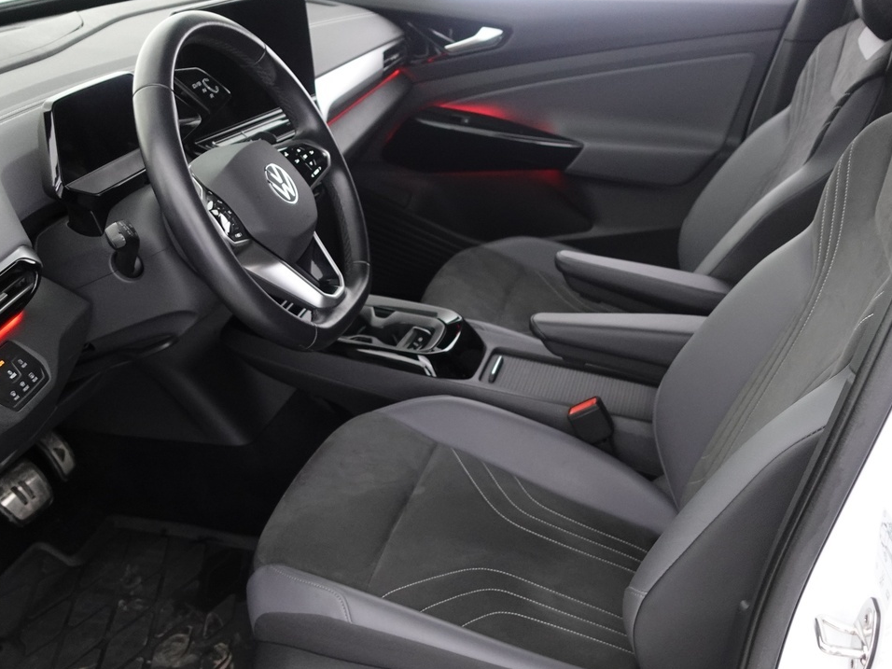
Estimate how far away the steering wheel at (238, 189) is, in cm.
109.9
